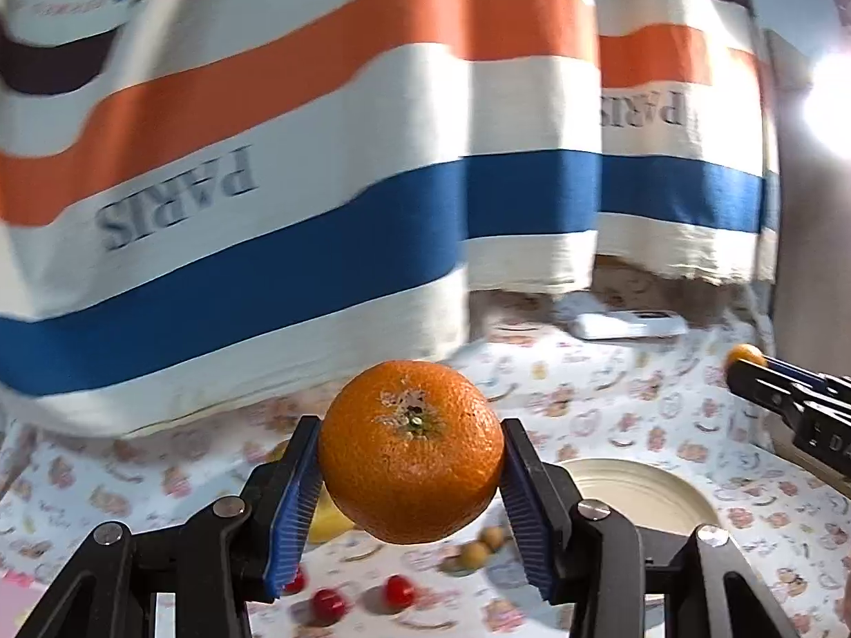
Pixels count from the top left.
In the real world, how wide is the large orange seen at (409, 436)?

0.047m.

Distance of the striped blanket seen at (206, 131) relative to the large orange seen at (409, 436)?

0.266m.

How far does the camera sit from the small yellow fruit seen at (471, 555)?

0.283m.

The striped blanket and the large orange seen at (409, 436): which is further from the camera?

The striped blanket.

